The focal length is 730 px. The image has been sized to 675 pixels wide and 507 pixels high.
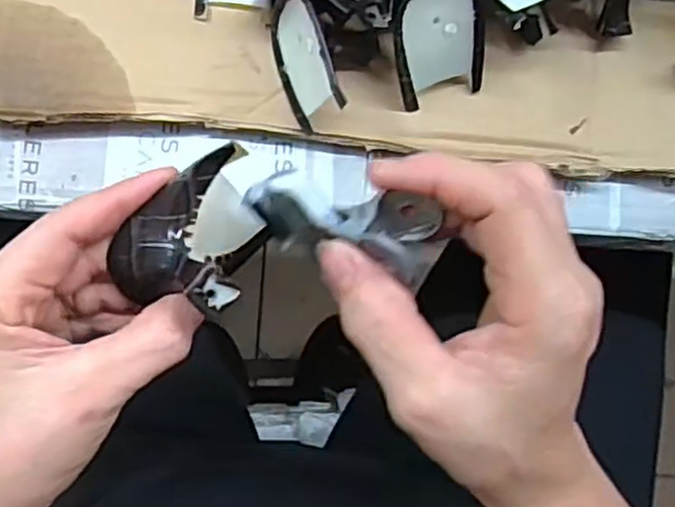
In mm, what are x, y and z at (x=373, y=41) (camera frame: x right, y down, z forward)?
(18, -109, 366)

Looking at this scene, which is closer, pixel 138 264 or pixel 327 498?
pixel 138 264

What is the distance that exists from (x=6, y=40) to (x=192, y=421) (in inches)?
10.97

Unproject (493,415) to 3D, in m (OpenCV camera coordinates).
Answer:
(0.049, 0.051, 0.240)

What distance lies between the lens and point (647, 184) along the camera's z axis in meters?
0.400

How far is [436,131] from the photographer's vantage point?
0.378 meters

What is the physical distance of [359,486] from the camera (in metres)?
0.402

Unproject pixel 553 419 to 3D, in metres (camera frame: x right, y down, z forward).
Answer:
(0.069, 0.053, 0.247)

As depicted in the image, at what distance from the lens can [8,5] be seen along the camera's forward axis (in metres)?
0.363

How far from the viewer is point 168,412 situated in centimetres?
50.4

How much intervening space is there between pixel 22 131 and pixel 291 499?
241 millimetres

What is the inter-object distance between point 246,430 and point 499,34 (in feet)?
1.002

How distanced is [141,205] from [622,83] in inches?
10.76

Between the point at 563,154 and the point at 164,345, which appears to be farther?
the point at 563,154

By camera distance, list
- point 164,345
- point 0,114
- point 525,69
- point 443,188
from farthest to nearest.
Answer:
1. point 525,69
2. point 0,114
3. point 164,345
4. point 443,188

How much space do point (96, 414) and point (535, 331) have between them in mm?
150

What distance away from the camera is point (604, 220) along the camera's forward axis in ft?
1.310

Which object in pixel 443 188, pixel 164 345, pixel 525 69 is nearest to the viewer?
pixel 443 188

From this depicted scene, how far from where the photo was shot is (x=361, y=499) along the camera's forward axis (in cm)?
38.7

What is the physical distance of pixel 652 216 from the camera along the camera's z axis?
39.9 centimetres

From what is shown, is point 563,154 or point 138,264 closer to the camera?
point 138,264

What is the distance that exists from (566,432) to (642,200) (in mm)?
189

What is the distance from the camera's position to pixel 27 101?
14.06 inches
